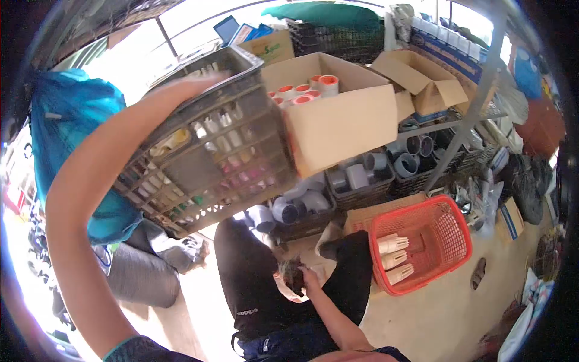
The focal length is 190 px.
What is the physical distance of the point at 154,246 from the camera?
1.091 metres

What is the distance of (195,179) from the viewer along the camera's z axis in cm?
31.4

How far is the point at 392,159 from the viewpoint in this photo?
88.4 centimetres

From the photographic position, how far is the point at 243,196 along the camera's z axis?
40.1cm

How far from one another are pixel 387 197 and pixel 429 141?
0.448 m

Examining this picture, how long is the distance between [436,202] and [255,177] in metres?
0.752

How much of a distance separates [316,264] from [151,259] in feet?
3.879

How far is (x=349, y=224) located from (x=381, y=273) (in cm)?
36.0

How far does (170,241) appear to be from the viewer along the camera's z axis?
1.147 m

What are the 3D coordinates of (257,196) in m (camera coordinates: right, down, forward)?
(-0.067, 0.032, 0.417)

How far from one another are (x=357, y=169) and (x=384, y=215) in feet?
1.059

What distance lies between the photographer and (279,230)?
926mm

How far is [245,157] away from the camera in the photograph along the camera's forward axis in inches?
12.84

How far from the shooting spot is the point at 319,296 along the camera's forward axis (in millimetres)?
497

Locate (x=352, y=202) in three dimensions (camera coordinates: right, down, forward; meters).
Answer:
(0.349, 0.111, 0.951)

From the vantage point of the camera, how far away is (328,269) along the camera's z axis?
3.357 ft

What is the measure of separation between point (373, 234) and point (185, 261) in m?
1.253

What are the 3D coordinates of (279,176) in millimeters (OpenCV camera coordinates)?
(-16, -12, 397)
